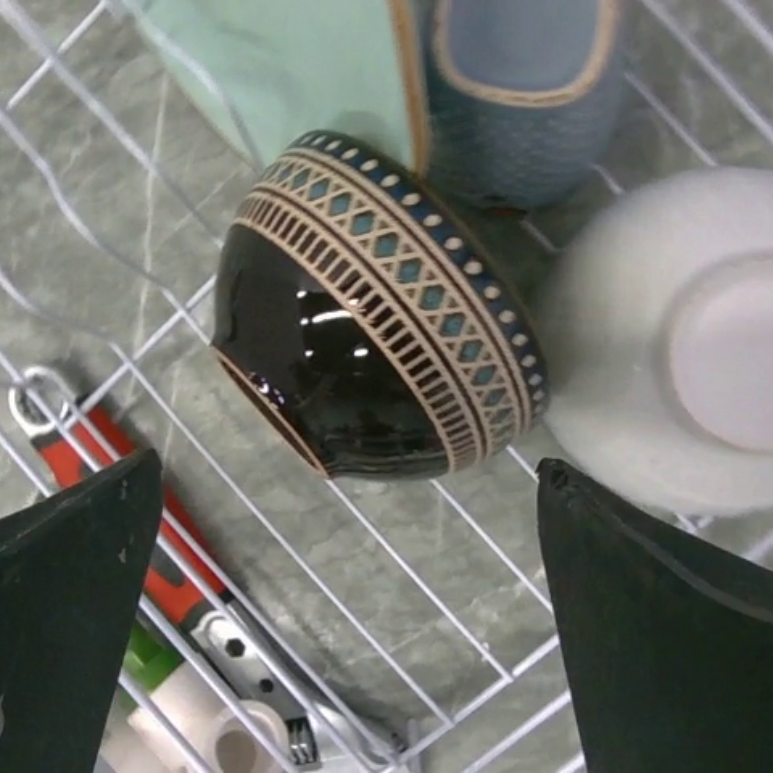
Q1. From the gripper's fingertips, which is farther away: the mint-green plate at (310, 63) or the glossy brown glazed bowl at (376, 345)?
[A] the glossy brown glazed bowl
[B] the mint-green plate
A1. [B]

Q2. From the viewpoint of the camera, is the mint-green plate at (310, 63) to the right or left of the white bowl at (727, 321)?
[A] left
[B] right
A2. [A]

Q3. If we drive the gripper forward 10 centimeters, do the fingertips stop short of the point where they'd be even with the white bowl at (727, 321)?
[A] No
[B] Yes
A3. [A]

